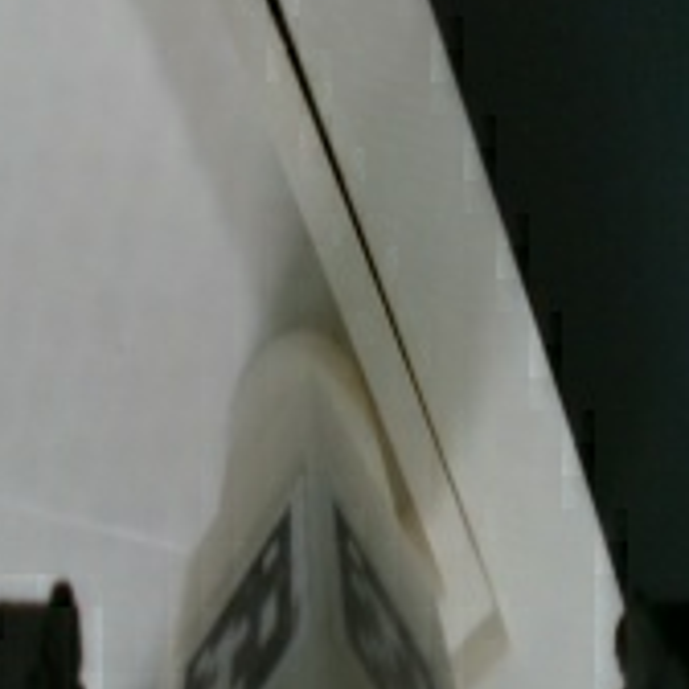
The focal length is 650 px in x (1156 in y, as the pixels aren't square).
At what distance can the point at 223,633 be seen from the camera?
0.081 meters

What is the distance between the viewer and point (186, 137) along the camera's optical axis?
0.424 ft

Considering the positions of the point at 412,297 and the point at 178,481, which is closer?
the point at 412,297

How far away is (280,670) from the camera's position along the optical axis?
69mm

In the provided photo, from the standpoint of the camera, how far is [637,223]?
14.4cm

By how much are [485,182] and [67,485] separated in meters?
0.093

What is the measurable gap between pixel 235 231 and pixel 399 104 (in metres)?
0.042

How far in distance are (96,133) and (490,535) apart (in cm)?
8.8

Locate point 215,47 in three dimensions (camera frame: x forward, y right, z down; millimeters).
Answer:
(127, -26, -33)

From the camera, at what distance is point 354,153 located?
0.108 meters

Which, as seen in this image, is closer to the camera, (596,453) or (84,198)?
(84,198)

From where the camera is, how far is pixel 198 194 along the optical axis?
131 mm

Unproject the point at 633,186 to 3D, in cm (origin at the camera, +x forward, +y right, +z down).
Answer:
(14.2, 6.2, -1.9)

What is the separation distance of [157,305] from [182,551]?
3.1 centimetres

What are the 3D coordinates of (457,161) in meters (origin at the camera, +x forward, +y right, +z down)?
(0.110, 0.019, -0.017)

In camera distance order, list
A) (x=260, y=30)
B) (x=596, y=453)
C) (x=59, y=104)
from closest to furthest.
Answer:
(x=260, y=30) < (x=59, y=104) < (x=596, y=453)

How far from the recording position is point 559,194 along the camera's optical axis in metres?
0.141

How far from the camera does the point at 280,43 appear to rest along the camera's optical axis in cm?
10.5

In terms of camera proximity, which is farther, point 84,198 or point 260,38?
point 84,198

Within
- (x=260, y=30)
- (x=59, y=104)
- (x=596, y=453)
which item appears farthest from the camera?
(x=596, y=453)

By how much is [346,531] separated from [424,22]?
5.1 cm

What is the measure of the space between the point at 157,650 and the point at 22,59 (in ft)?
0.248

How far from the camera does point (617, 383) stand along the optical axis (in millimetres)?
148
